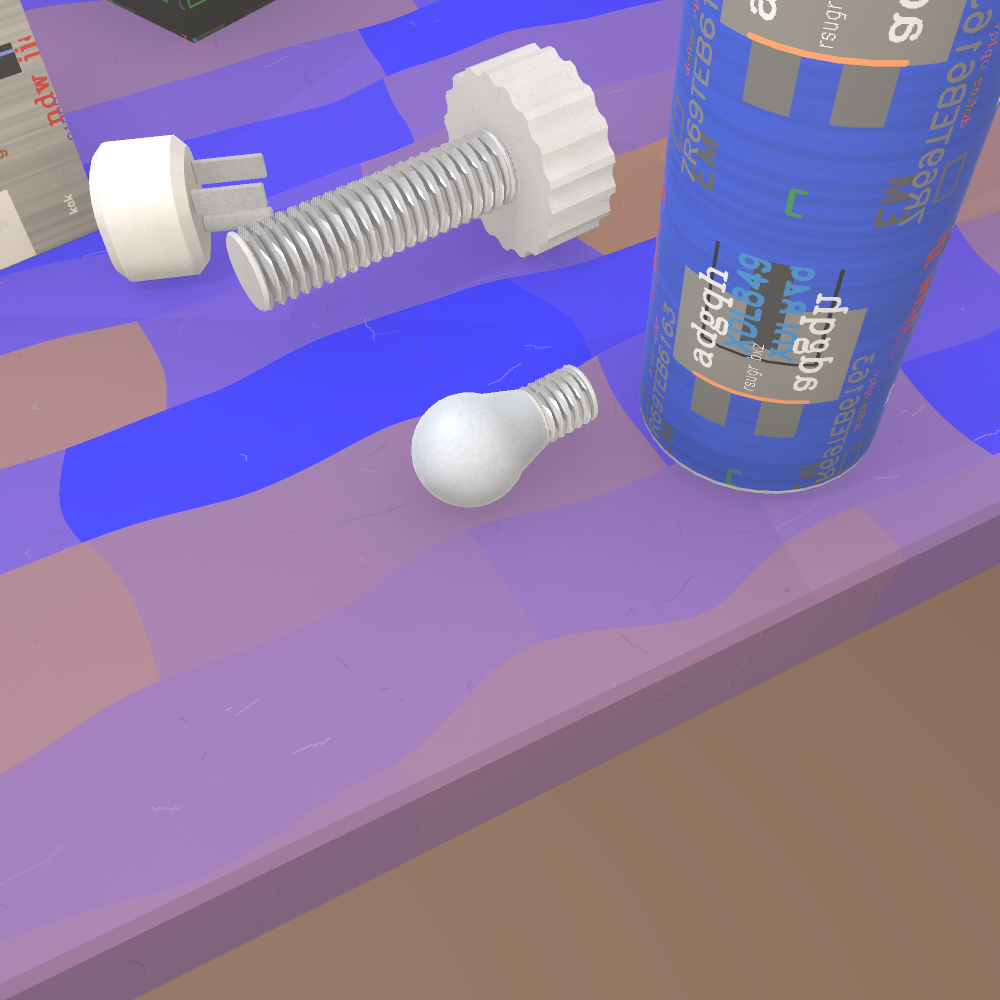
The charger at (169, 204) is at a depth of 26cm.
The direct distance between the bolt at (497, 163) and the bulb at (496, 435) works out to 8cm.
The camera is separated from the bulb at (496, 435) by 22cm.
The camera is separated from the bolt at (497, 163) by 26cm.
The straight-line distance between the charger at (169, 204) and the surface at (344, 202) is 5cm.
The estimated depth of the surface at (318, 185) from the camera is 31cm.
